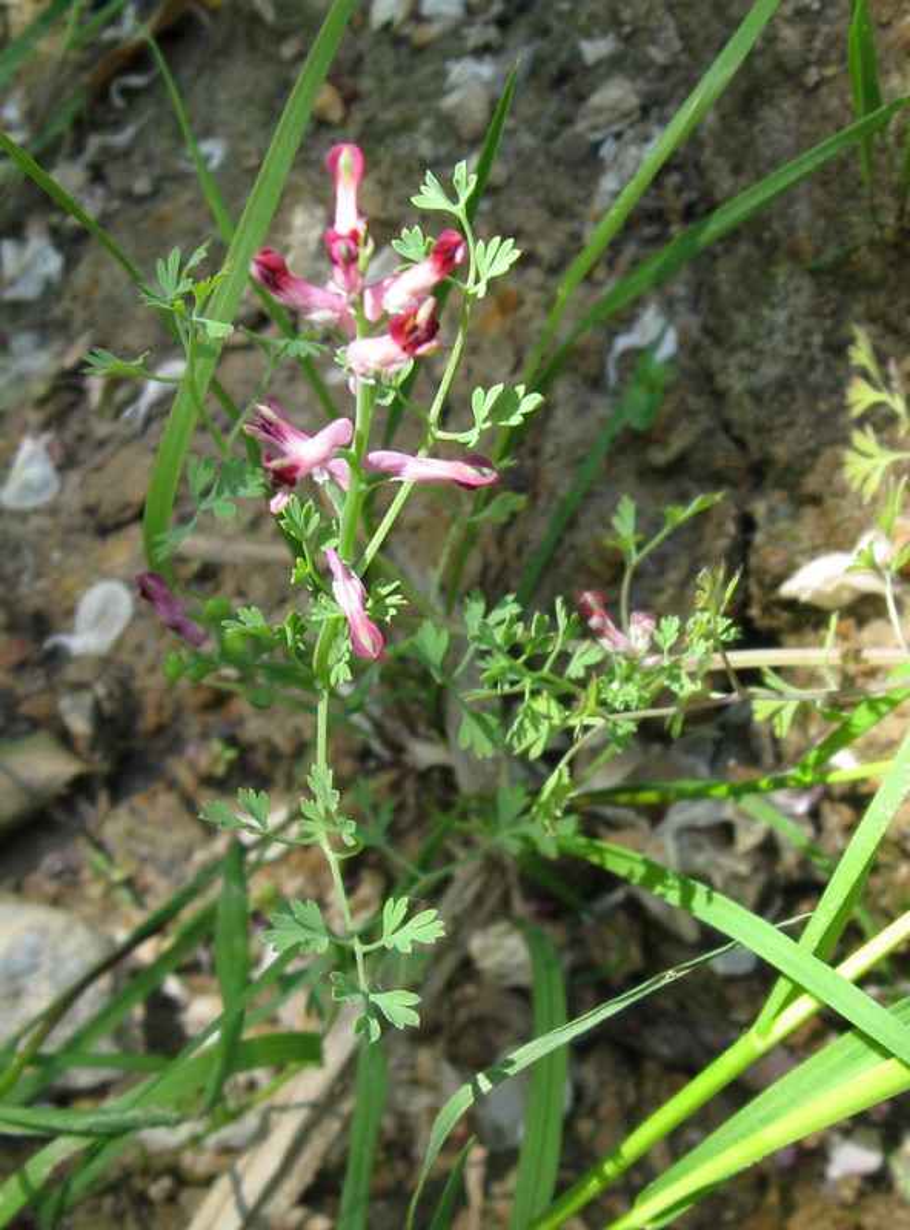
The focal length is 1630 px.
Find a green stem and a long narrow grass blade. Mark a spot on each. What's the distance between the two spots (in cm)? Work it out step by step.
Green stem: pixel (331, 851), depth ≈ 13.7 cm
Long narrow grass blade: pixel (228, 964), depth ≈ 17.7 cm
Difference across the image ≈ 2.3 cm
Depth difference = 17.7 - 13.7 = 4.0 cm
Distance = √(difference across the image² + depth difference²) = √(2.3² + 4.0²) = 4.6 cm
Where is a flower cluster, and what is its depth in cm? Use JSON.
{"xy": [369, 357], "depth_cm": 12.5}
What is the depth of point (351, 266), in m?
0.124
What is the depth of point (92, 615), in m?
0.236
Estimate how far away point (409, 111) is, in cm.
23.5
